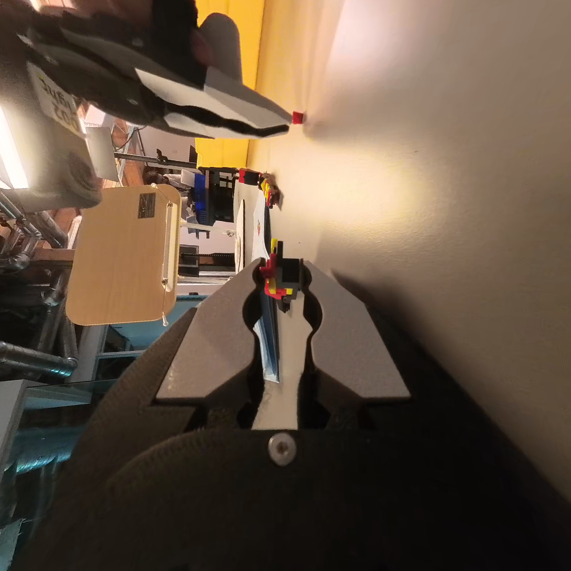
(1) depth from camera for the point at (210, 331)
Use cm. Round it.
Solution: 8cm
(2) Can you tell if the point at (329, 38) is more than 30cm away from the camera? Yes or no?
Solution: No
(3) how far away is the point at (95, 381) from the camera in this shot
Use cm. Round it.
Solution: 294cm
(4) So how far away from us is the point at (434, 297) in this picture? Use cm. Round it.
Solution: 8cm
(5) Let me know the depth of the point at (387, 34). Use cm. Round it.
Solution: 10cm
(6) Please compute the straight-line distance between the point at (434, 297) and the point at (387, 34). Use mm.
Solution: 109mm
